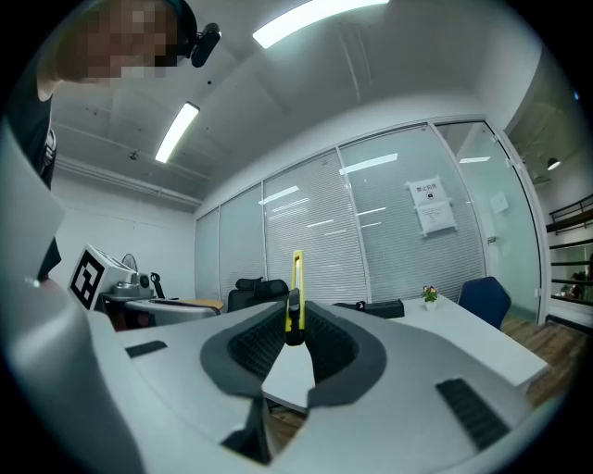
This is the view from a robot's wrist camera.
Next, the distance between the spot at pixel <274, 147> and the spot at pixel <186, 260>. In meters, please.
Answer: 2.782m
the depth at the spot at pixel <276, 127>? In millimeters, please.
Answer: 1863mm
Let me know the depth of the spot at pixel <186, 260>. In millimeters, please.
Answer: 2496mm
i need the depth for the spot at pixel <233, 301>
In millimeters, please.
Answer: 1327mm
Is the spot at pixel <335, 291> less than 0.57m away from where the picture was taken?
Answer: no
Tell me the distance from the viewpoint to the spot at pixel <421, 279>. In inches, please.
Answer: 33.2in
